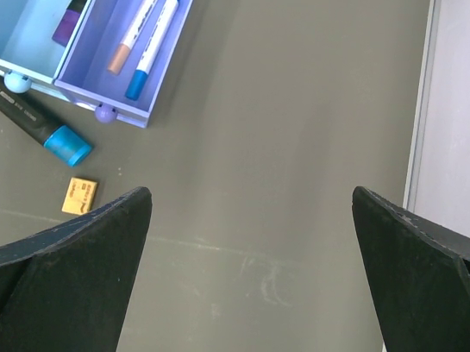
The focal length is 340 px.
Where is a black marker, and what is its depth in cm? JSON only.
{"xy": [22, 110], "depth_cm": 30.8}
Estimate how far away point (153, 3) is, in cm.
35.4
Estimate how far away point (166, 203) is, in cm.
35.0
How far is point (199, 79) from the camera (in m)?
0.37
